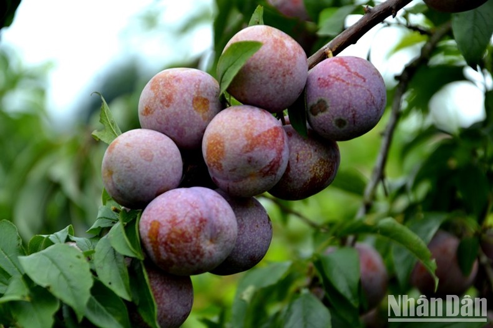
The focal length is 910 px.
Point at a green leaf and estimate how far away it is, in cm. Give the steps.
Location: (61, 274)
Opposite edges: (34, 253), (88, 297)
Apparent size = √((88 - 34)² + (297 - 253)²) = 70 px
Actual size ≈ 3.2 cm
Depth = focal length × actual size / apparent size = 910 × 3.2 / 70 = 41.6 cm
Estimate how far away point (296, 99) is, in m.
0.465
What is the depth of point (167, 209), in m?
0.429
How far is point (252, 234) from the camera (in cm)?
45.7
